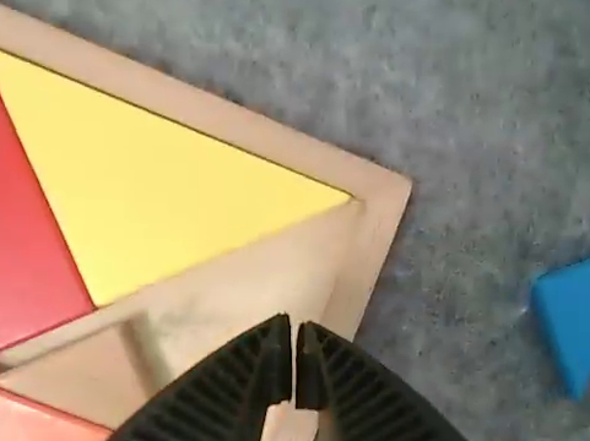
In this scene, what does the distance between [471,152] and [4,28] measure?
0.129m

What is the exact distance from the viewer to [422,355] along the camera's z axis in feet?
0.511

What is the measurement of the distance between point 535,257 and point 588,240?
0.016 metres

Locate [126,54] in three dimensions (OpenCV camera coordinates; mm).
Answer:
(-45, -45, 156)

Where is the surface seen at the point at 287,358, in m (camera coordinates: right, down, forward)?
(-0.002, 0.031, 0.122)

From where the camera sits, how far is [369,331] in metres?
0.155

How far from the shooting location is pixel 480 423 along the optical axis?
6.12 inches

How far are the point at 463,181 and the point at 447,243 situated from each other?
0.059ft

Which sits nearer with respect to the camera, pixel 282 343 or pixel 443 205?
pixel 282 343

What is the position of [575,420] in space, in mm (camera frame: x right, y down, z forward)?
(81, 58, 156)

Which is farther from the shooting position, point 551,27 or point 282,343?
point 551,27

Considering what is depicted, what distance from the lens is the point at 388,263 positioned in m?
0.156

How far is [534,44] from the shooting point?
0.159m

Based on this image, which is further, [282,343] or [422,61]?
[422,61]

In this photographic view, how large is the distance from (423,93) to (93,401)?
0.122m

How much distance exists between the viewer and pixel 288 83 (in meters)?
0.156

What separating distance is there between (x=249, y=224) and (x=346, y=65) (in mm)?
52

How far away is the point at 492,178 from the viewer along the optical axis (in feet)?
0.516

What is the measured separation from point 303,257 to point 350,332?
0.95 inches

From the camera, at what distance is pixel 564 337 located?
0.493 feet

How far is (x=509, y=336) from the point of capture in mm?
156
